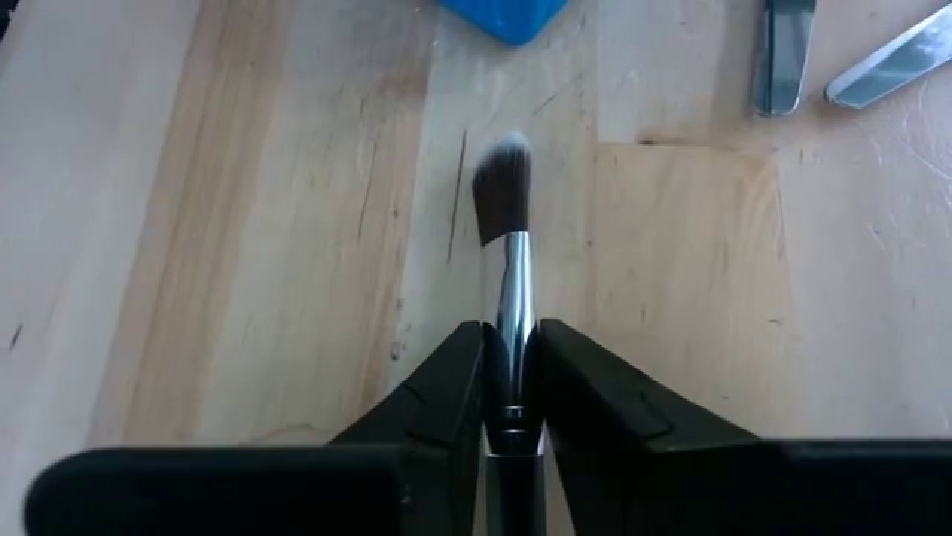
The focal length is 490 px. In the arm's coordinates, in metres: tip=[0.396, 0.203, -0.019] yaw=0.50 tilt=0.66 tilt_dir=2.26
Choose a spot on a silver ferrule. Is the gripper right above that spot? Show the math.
Silver ferrule: pixel (515, 350)
Spot straight below the gripper: (518, 351)
Error right in the picture ≈ 0.000 m
Error up in the picture ≈ -0.002 m
Picture right, in the arm's axes = (cos(yaw), sin(yaw)) = (cos(0.50), sin(0.50)) = (0.878, 0.479)
Picture up, in the arm's axes = (-sin(yaw), cos(yaw)) = (-0.479, 0.878)
Move = error right * picture right + error up * picture up = 0.000 * (0.878, 0.479) + (-0.002) * (-0.479, 0.878) = (0.001, -0.002) m
Goal = tip + move = (0.396, 0.203) + (0.001, -0.002) = (0.397, 0.201) m
Length of the move = sqrt(0.001^2 + (-0.002)^2) = 0.002 m
Lined up (within 0.02 m)? 0.002 < 0.02, so yes
